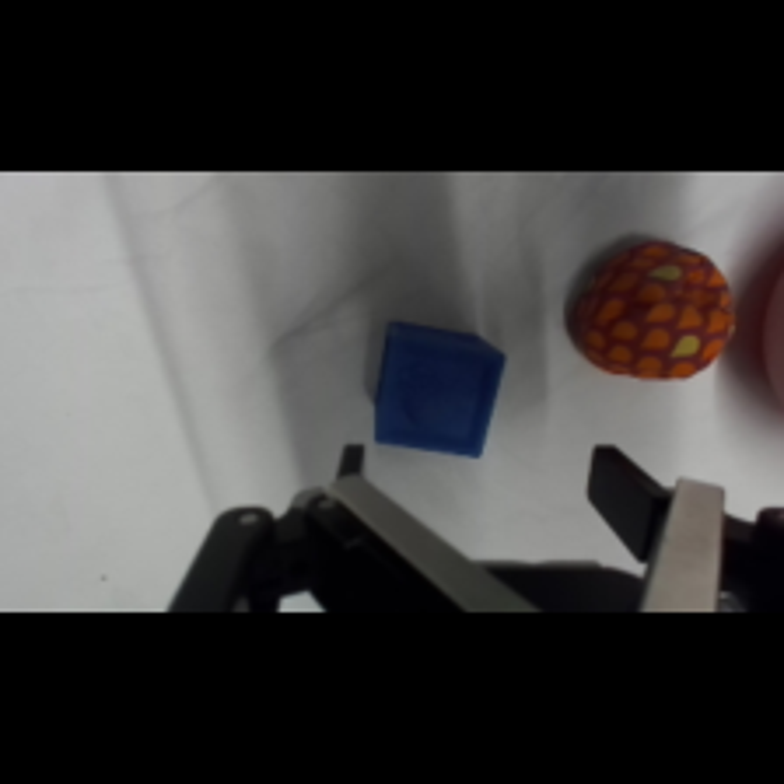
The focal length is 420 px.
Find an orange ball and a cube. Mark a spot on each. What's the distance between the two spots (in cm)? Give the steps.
Orange ball: pixel (652, 309), depth ≈ 20.0 cm
Cube: pixel (439, 390), depth ≈ 20.7 cm
Difference in the image plane ≈ 10.7 cm
Depth difference = 20.7 - 20.0 = 0.7 cm
Total distance = sqrt(difference in the image plane^2 + depth difference^2) = sqrt(10.7^2 + 0.7^2) = 10.7 cm
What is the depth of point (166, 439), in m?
0.265
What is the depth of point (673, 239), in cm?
23.9
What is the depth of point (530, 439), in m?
0.272
